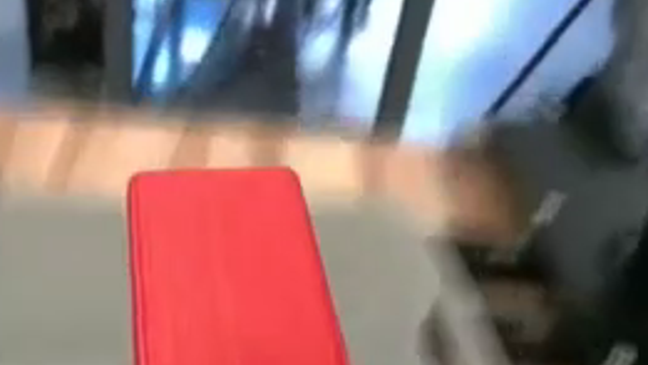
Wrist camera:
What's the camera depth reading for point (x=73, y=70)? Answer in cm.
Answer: about 225.3cm
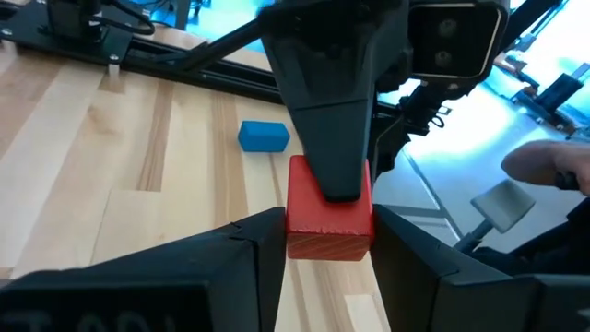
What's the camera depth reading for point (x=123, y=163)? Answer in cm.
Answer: about 30.7cm
